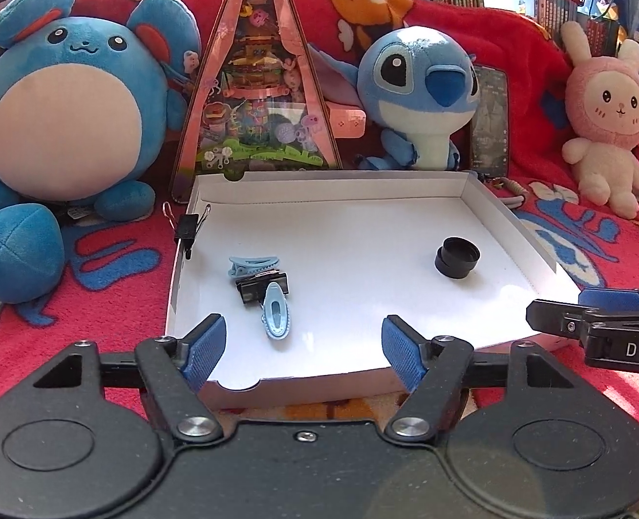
Question: The point at (88,351) is it farther from camera than the point at (563,230)?
[A] No [B] Yes
Answer: [A]

Question: Has the point at (228,215) got more than 20 centimeters of space between it and the camera?
[A] No [B] Yes
Answer: [B]

Question: i need the depth for the point at (117,170)
[A] 28.3 centimeters [B] 56.3 centimeters [C] 222.6 centimeters [D] 111.9 centimeters
Answer: [A]

Question: Estimate how far the point at (117,170) lies from the point at (550,421) in the physical scene.
[A] 51.4 centimeters [B] 33.8 centimeters
Answer: [B]

Question: So how far away from us is the point at (244,338) in this picture?
[A] 22.7 centimeters [B] 11.9 centimeters [C] 43.5 centimeters [D] 83.1 centimeters
Answer: [A]

